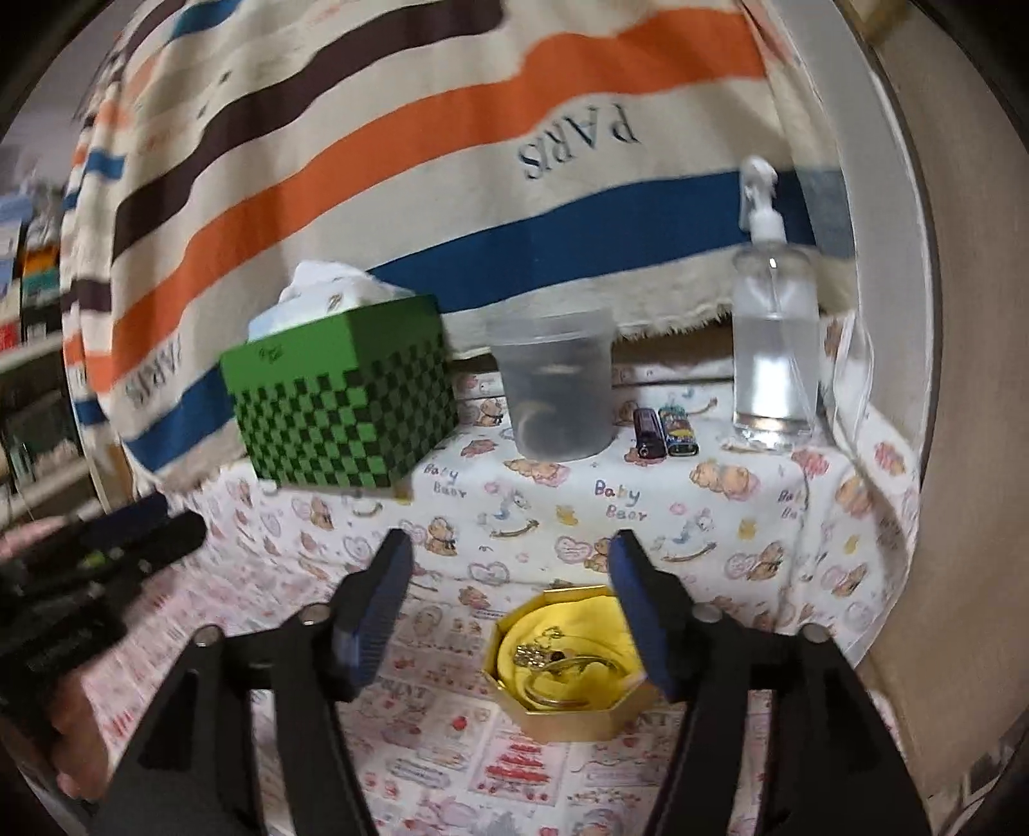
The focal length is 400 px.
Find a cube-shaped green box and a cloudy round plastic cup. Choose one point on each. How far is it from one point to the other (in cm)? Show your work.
Cube-shaped green box: at (341, 406), depth: about 26.1 cm
Cloudy round plastic cup: at (557, 386), depth: about 26.2 cm
Gap in the image plane: about 15.2 cm
Depth gap = 26.2 - 26.1 = 0.1 cm
Total distance = sqrt(gap in the image plane^2 + depth gap^2) = sqrt(15.2^2 + 0.1^2) = 15.2 cm
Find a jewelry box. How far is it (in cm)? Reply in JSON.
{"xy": [566, 663], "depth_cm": 24.6}
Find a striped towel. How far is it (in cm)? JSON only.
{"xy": [418, 142], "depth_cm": 26.6}
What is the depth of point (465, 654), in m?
0.282
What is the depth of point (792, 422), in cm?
24.7
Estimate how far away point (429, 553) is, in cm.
31.7
